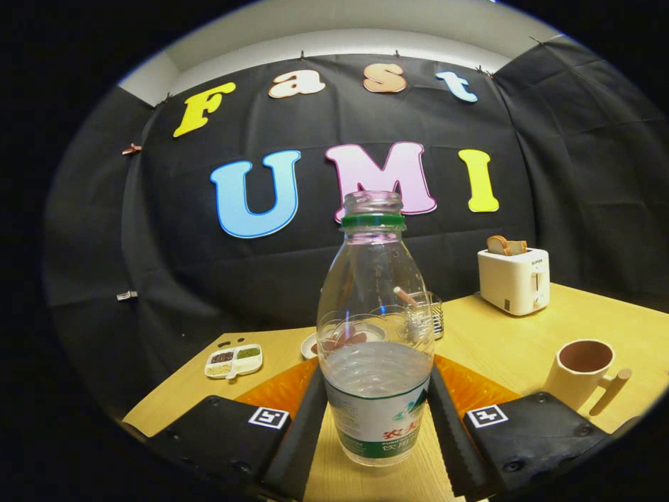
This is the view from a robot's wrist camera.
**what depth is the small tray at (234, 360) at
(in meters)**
The camera is 0.465 m from the small tray at (234, 360).

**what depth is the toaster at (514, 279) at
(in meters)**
The camera is 0.403 m from the toaster at (514, 279).

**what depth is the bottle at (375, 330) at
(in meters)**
The camera is 0.095 m from the bottle at (375, 330).

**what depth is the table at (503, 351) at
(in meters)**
The camera is 0.297 m from the table at (503, 351).

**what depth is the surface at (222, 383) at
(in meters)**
The camera is 0.379 m from the surface at (222, 383).

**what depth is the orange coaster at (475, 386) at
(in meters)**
The camera is 0.078 m from the orange coaster at (475, 386).

